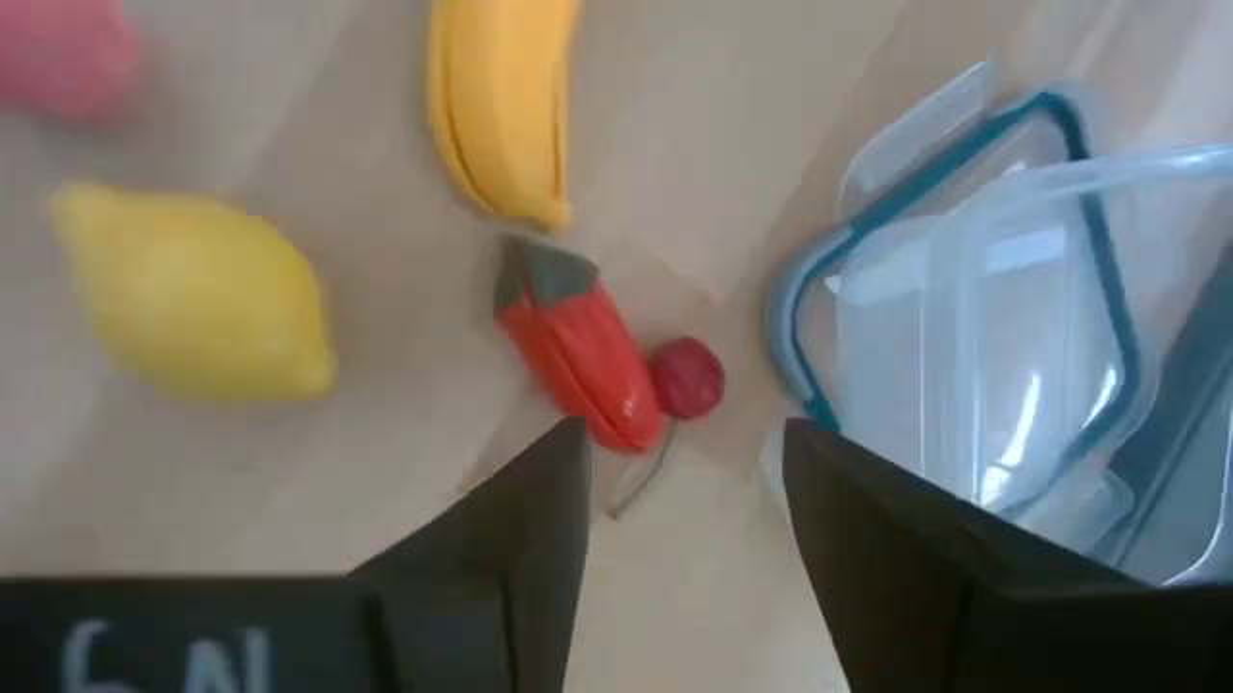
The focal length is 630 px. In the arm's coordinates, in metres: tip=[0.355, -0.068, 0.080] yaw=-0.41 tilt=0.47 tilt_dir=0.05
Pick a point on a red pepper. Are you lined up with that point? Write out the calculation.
Red pepper: pixel (559, 316)
Spot straight below the gripper: (547, 373)
Offset right in the picture ~ 0.002 m
Offset up in the picture ~ 0.016 m
Picture right, in the arm's axes = (cos(yaw), sin(yaw)) = (cos(-0.41), sin(-0.41)) = (0.917, -0.399)
Picture up, in the arm's axes = (-sin(yaw), cos(yaw)) = (0.399, 0.917)
Move = offset right * picture right + offset up * picture up = 0.002 * (0.917, -0.399) + 0.016 * (0.399, 0.917) = (0.008, 0.014) m
New position = tip + move = (0.355, -0.068) + (0.008, 0.014) = (0.363, -0.054) m
Distance to move = sqrt(0.008**2 + 0.014**2) = 0.016 m
Lined up (within 0.02 m)? 0.016 < 0.02, so yes
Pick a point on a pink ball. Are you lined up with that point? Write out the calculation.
Pink ball: pixel (70, 47)
Spot straight below the gripper: (547, 373)
Offset right in the picture ~ -0.099 m
Offset up in the picture ~ 0.074 m
Picture right, in the arm's axes = (cos(yaw), sin(yaw)) = (cos(-0.41), sin(-0.41)) = (0.917, -0.399)
Picture up, in the arm's axes = (-sin(yaw), cos(yaw)) = (0.399, 0.917)
Move = offset right * picture right + offset up * picture up = -0.099 * (0.917, -0.399) + 0.074 * (0.399, 0.917) = (-0.061, 0.107) m
New position = tip + move = (0.355, -0.068) + (-0.061, 0.107) = (0.294, 0.039) m
Distance to move = sqrt((-0.061)**2 + 0.107**2) = 0.123 m
Lined up (within 0.02 m)? 0.123 >= 0.02, so no
